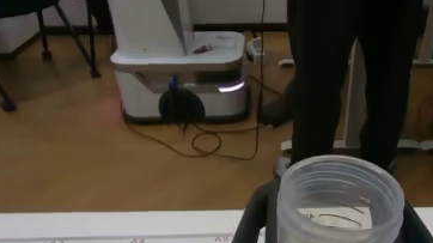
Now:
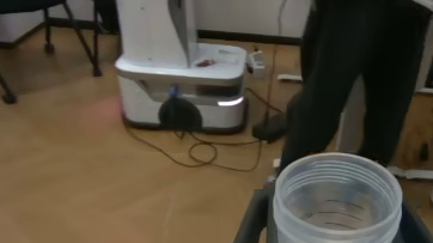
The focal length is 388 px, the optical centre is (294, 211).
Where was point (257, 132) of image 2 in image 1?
[262, 117]
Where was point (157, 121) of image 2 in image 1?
[158, 114]
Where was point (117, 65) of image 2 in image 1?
[113, 59]
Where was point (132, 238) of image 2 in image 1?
hidden
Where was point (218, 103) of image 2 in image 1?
[219, 89]
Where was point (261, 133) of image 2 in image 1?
[266, 118]
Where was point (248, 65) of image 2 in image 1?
[247, 51]
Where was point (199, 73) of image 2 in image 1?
[196, 60]
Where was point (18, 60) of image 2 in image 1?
[16, 69]
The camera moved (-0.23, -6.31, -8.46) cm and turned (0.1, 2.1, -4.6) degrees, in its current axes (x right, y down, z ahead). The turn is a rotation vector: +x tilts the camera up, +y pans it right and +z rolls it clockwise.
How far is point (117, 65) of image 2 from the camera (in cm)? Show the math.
In image 1: (113, 59)
Lens distortion: small
Corrected for the turn = (113, 59) rotated by (-0.1, -2.1, 4.6) degrees = (109, 42)
Parallax in y = 42 - 65 = -23 px
Pixels from centre = 42 - 211 = -169 px
Depth = (focal length * move down - pixels from centre * move ahead) / parallax = (388 * (-6.31) - (-169) * (-8.46)) / (-23) = (-2448.28 - 1429.74) / (-23) = -3878.02 / (-23) = 168.6 cm
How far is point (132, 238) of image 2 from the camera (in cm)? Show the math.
In image 1: hidden, so can't triangulate
Depth: about 133.3 cm
